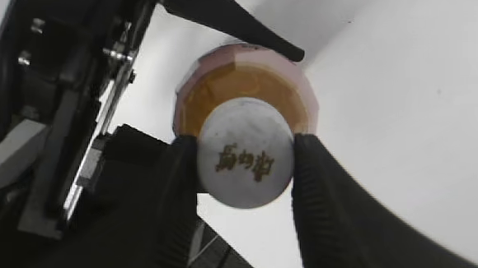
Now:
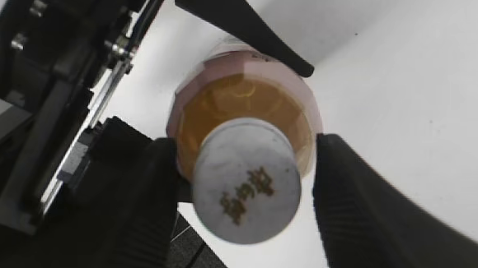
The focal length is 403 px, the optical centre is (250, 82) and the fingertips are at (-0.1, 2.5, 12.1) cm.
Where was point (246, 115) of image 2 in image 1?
[240, 96]
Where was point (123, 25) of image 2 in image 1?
[119, 34]
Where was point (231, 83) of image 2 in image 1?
[224, 73]
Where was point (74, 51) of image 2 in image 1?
[76, 58]
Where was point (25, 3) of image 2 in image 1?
[27, 23]
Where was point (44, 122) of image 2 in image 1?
[58, 130]
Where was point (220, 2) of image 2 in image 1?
[205, 1]
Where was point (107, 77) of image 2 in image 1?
[111, 87]
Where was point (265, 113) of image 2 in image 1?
[258, 94]
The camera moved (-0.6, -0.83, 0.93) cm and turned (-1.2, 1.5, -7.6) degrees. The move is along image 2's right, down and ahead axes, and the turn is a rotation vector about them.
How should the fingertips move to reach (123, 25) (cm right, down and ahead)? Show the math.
In image 1: (119, 34)
Lens distortion: small
Without the rotation = (119, 34) rotated by (1.2, -1.5, 7.6) degrees = (115, 7)
Shift in y = 7 − 25 = -18 px
Pixels from centre = 7 − 82 = -75 px
Depth = (focal length × move down − pixels from centre × move ahead) / shift = (403 × (-0.83) − (-75) × 0.93) / (-18) = (-334.49 − (-69.75)) / (-18) = -264.74 / (-18) = 14.7 cm
Right of the camera = (x − centre x) × depth / focal length = (123 − 250) × 14.7 / 403 = -4.6 cm
Down from the camera = (y − centre y) × depth / focal length = (25 − 82) × 14.7 / 403 = -2.1 cm
Offset = (right, down, depth) − fingertips = (-4.6, -2.1, 14.7) − (-0.1, 2.5, 12.1) = (-4.5, -4.6, 2.6) cm
If I closed now, would that point be between the fingertips? no
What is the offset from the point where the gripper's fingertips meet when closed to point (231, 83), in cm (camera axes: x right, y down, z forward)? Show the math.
In image 1: (224, 73)
Lens distortion: small
Without the rotation = (224, 73) rotated by (1.2, -1.5, 7.6) degrees = (215, 60)
Shift in y = 60 − 83 = -23 px
Pixels from centre = 60 − 82 = -22 px
Depth = (focal length × move down − pixels from centre × move ahead) / shift = (403 × (-0.83) − (-22) × 0.93) / (-23) = (-334.49 − (-20.46)) / (-23) = -314.03 / (-23) = 13.7 cm
Right of the camera = (x − centre x) × depth / focal length = (231 − 250) × 13.7 / 403 = -0.6 cm
Down from the camera = (y − centre y) × depth / focal length = (83 − 82) × 13.7 / 403 = 0.0 cm
Offset = (right, down, depth) − fingertips = (-0.6, 0.0, 13.7) − (-0.1, 2.5, 12.1) = (-0.5, -2.5, 1.6) cm
If I closed now, would that point be between the fingertips? no
